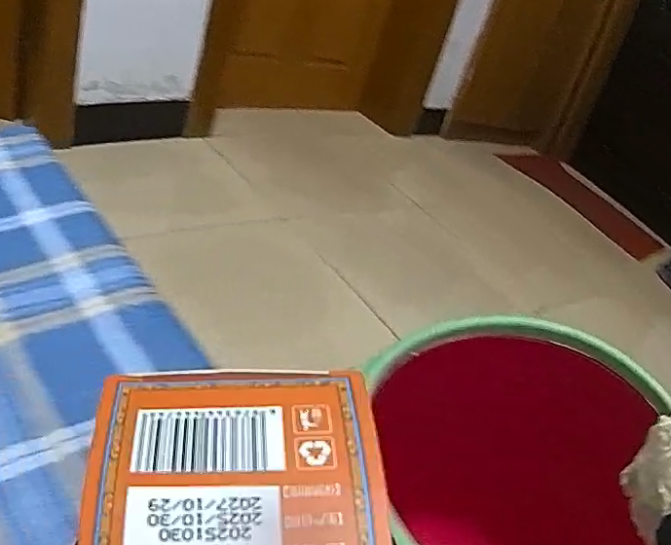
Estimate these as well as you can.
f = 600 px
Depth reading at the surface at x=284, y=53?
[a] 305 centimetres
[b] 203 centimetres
[b]
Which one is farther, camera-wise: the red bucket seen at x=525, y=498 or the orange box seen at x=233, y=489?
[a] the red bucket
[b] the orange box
[a]
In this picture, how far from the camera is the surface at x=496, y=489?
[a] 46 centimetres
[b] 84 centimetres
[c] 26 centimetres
[a]
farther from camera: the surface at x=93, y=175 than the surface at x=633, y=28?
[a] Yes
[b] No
[b]
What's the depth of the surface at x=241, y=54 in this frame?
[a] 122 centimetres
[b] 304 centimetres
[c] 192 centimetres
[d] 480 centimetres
[c]
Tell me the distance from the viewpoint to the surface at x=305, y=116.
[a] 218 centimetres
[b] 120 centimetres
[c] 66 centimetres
[a]
